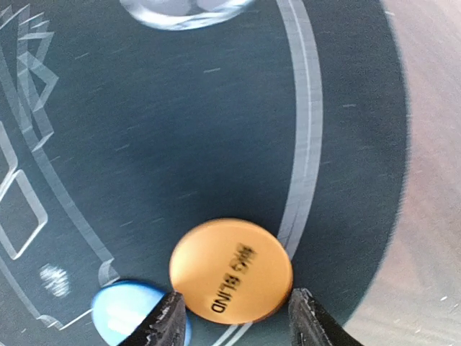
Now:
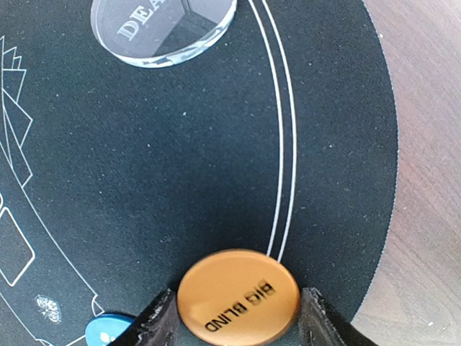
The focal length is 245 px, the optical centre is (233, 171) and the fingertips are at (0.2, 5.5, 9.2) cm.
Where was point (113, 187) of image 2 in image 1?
[133, 143]
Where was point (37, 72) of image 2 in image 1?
[63, 34]
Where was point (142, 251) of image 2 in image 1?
[161, 208]
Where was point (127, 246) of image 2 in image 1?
[145, 204]
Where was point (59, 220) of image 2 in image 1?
[76, 179]
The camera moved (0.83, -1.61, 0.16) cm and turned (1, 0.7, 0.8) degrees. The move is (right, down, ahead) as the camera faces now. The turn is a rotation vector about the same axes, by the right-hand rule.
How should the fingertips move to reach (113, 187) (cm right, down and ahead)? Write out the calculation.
In image 1: (133, 143)
Lens distortion: too large to triangulate
Estimated depth ≈ 9.0 cm
Right of the camera ≈ -4.8 cm
Down from the camera ≈ 0.7 cm
From the fingertips = (right, down, depth) − fingertips = (-4.8, 0.7, 9.0) − (0.2, 5.5, 9.2) = (-5.0, -4.8, -0.2) cm
Would closing now pinch that exact spot? no
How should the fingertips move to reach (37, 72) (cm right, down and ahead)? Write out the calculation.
In image 1: (63, 34)
Lens distortion: too large to triangulate
Estimated depth ≈ 8.6 cm
Right of the camera ≈ -9.7 cm
Down from the camera ≈ -4.8 cm
From the fingertips = (right, down, depth) − fingertips = (-9.7, -4.8, 8.6) − (0.2, 5.5, 9.2) = (-9.9, -10.3, -0.6) cm
Would closing now pinch that exact spot? no
